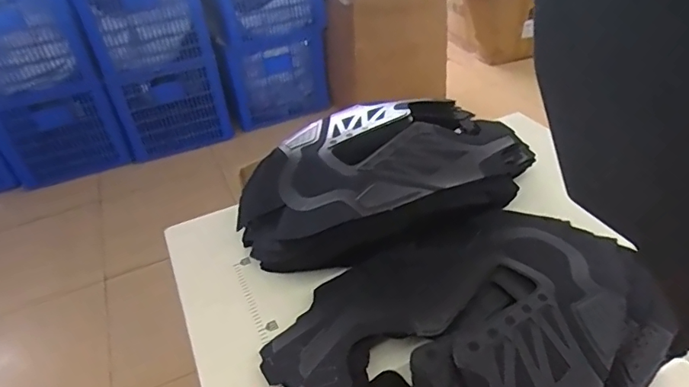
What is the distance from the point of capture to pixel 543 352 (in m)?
0.38

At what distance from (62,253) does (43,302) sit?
0.18 m

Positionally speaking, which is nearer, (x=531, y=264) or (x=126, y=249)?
(x=531, y=264)

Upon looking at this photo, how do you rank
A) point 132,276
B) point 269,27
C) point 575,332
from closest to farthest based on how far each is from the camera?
point 575,332
point 132,276
point 269,27

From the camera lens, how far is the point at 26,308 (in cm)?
165.2

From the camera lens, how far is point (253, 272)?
0.54 meters

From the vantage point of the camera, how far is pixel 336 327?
0.43 metres

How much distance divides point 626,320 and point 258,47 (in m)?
2.10

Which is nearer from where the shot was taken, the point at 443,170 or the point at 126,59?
the point at 443,170

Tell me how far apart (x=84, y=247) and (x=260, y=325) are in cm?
148.8

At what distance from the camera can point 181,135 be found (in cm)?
219.7

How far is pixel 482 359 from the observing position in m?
0.38

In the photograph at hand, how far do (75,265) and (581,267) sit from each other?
1.67 metres

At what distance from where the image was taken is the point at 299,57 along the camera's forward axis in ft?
7.94

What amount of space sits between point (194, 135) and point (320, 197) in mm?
1877

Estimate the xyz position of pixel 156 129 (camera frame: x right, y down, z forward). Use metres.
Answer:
(-0.818, -0.277, 2.126)

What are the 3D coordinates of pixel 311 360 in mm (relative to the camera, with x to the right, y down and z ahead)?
(-28, 142, 413)

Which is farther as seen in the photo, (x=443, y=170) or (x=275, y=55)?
(x=275, y=55)

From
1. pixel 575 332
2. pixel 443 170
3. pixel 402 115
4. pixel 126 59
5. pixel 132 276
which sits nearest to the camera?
pixel 575 332

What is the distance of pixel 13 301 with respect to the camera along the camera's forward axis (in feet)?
5.47

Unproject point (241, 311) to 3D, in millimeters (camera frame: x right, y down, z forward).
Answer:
(-103, 118, 489)

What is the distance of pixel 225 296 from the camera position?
504 millimetres

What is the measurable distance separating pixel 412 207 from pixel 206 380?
246 millimetres
